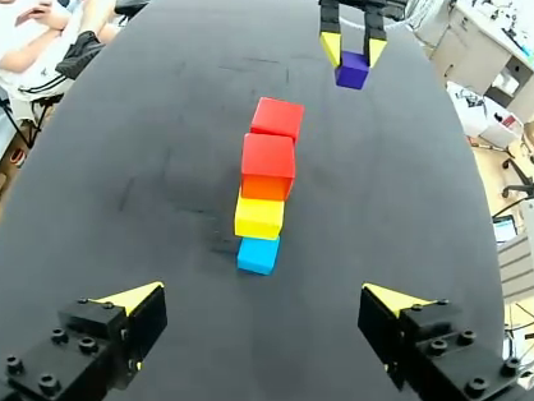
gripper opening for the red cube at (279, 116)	31mm
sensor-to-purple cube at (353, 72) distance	257mm
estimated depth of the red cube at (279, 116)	175mm
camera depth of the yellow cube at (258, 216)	171mm
